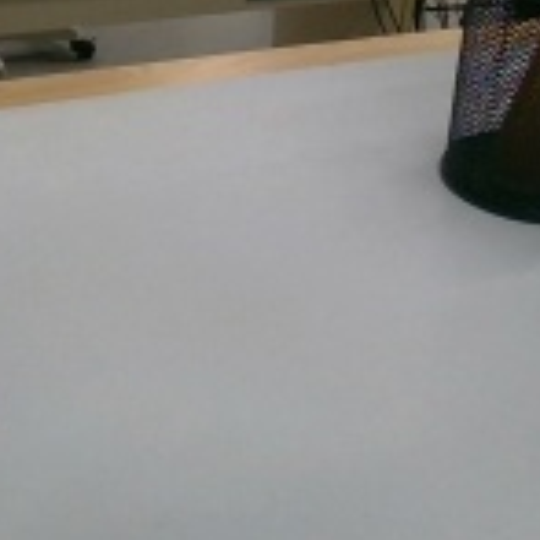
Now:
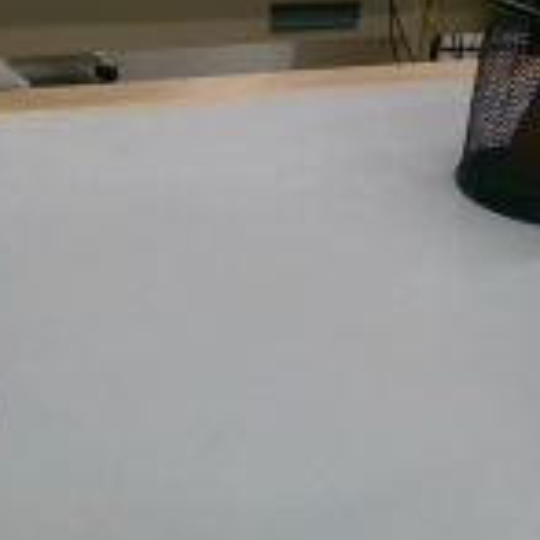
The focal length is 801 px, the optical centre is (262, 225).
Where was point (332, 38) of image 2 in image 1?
[313, 3]
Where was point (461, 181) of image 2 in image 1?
[447, 176]
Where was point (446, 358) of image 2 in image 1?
[433, 394]
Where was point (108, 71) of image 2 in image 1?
[84, 46]
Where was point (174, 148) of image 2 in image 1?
[130, 149]
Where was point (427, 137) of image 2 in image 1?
[409, 122]
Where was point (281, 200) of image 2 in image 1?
[247, 206]
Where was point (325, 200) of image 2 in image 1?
[296, 203]
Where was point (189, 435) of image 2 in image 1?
[135, 513]
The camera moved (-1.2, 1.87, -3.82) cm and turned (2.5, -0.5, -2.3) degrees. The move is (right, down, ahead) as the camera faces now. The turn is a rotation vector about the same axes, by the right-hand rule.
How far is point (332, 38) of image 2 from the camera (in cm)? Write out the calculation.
Match in image 1: (313, 3)
Lens distortion: small
Corrected for the turn = (313, 3) rotated by (-2.5, 0.5, 2.3) degrees = (328, 42)
Shift in x = 328 - 332 = -4 px, too small to triangulate
Depth ≈ 173.4 cm
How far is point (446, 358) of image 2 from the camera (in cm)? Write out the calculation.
Match in image 1: (433, 394)
Lens distortion: small
Corrected for the turn = (433, 394) rotated by (-2.5, 0.5, 2.3) degrees = (434, 438)
Shift in y = 438 - 358 = 80 px
Pixels from centre = 438 - 225 = 213 px
Depth = (focal length · move down - pixels from centre · move ahead) / shift = (801 · 1.87 - 213 · (-3.82)) / 80 = (1497.87 - (-813.66)) / 80 = 2311.53 / 80 = 28.9 cm
